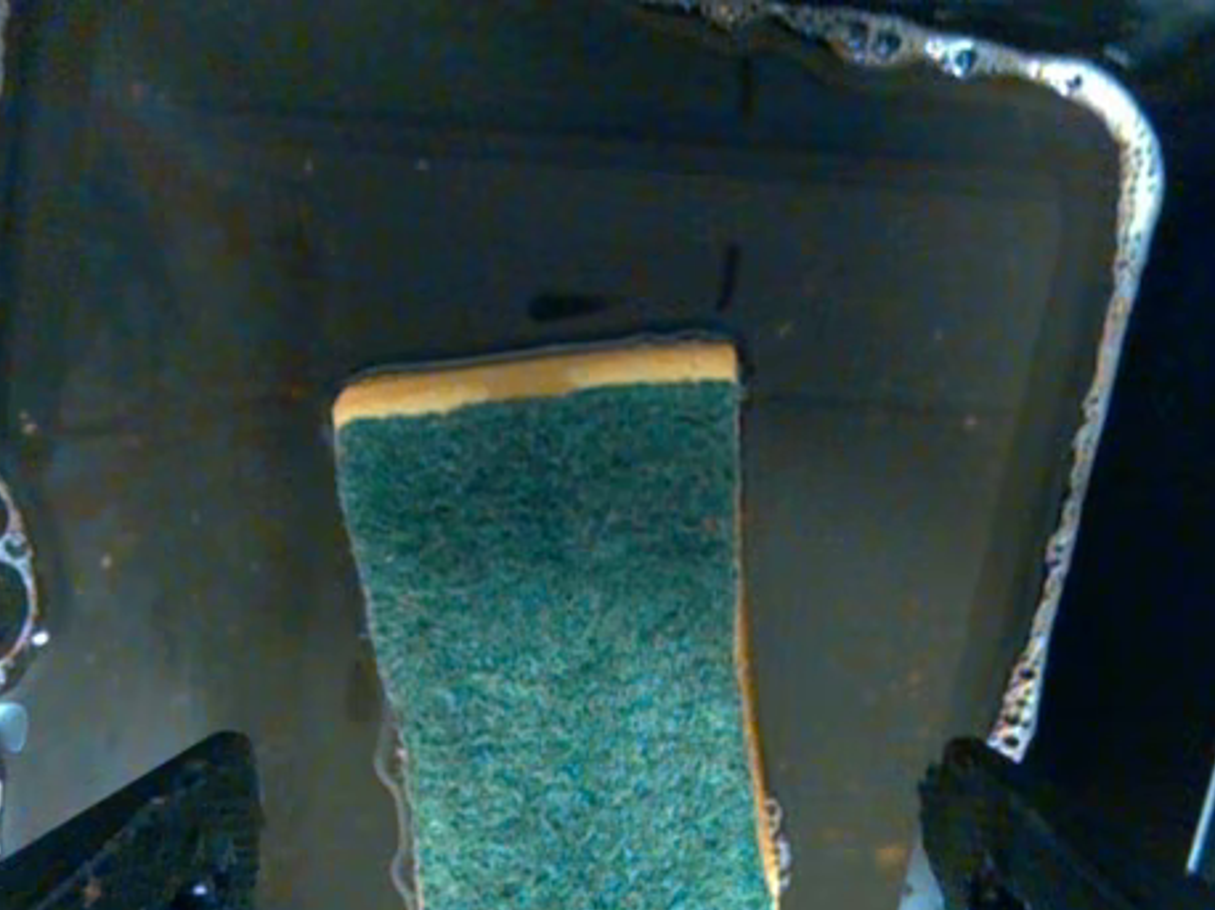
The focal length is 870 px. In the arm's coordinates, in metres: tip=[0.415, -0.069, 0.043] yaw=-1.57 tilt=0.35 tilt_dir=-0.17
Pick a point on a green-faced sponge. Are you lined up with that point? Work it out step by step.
Green-faced sponge: at (550, 638)
Spot straight below the gripper: (578, 707)
Gap right in the image: about -0.004 m
Gap up in the image: about 0.010 m
Image right, in the arm's axes = (cos(yaw), sin(yaw)) = (cos(-1.57), sin(-1.57)) = (0.001, -1.000)
Image up, in the arm's axes = (-sin(yaw), cos(yaw)) = (1.000, 0.001)
Move = gap right * image right + gap up * image up = -0.004 * (0.001, -1.000) + 0.010 * (1.000, 0.001) = (0.010, 0.004) m
Goal = tip + move = (0.415, -0.069) + (0.010, 0.004) = (0.425, -0.065) m
Distance to move = sqrt(0.010^2 + 0.004^2) = 0.011 m
Lined up (within 0.02 m)? 0.011 < 0.02, so yes
